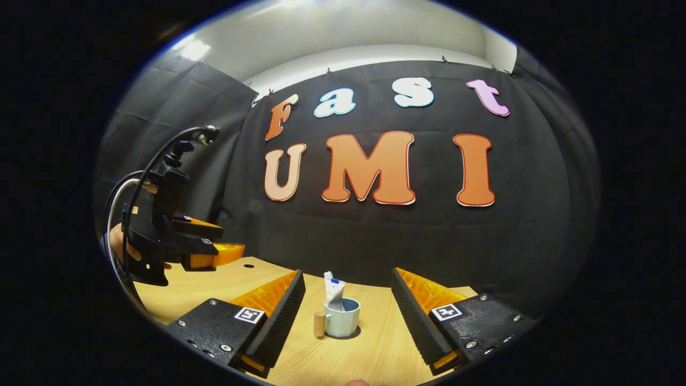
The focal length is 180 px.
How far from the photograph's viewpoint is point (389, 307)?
41.0cm

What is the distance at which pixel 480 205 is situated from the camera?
18.00 inches

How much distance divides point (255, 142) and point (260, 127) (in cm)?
13.8

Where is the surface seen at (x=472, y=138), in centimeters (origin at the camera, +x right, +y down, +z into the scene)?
(47.9, -25.4, 48.3)

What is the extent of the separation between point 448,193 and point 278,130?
0.967 m

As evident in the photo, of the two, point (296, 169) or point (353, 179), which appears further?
point (296, 169)

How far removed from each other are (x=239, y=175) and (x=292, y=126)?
502mm

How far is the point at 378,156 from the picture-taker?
2.027ft

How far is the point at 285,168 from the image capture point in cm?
83.6

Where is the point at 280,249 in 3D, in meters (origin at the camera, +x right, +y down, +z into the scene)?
(-0.336, 0.297, 0.796)

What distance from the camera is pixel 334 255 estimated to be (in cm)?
67.3

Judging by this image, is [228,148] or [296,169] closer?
[296,169]

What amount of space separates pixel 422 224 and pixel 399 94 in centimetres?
64.7

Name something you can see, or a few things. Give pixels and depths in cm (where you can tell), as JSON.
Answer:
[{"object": "wooden desktop", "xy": [375, 354]}, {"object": "wooden handle", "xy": [320, 324]}, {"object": "white toothpaste tube", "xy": [333, 293]}, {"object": "pale blue cup", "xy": [343, 321], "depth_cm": 26.2}]

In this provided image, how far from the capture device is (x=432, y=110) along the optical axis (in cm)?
55.8

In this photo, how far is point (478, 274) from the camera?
429 mm

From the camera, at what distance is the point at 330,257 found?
0.678m

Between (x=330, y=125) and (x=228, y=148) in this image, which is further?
(x=228, y=148)
